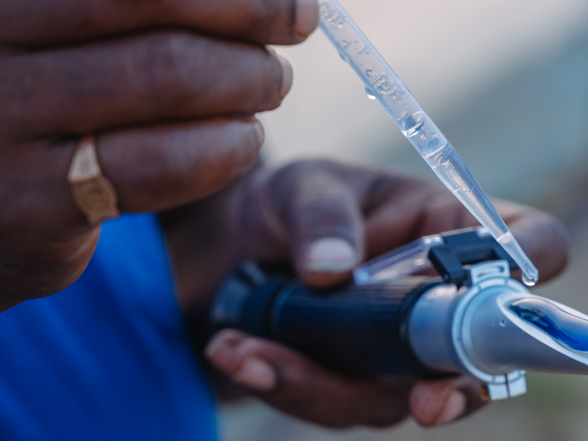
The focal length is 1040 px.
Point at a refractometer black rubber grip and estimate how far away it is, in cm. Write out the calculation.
Position in the image: (343, 325)
Edges: (242, 310), (445, 374)
Apparent size = sqrt((445 - 242)**2 + (374 - 310)**2) = 213 px
Physical size ~ 6.4 cm
Depth = focal length * physical size / apparent size = 1040 * 6.4 / 213 = 31.2 cm
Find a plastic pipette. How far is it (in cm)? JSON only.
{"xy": [386, 82], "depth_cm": 24.6}
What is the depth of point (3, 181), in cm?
19.6
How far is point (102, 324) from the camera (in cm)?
32.0
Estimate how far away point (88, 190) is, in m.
0.20
